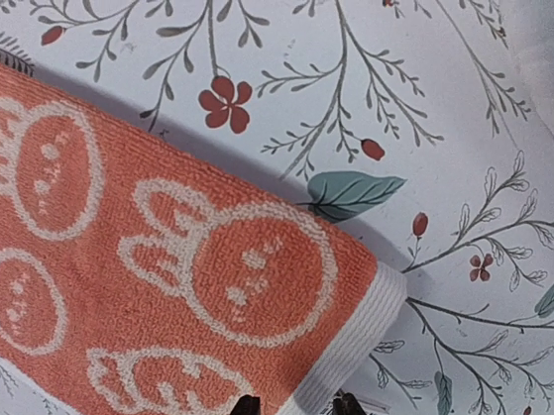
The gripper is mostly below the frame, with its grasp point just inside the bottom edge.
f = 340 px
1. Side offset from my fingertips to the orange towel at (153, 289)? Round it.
The side offset from the fingertips to the orange towel at (153, 289) works out to 0.05 m left.
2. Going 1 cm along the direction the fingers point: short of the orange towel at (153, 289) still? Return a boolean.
True
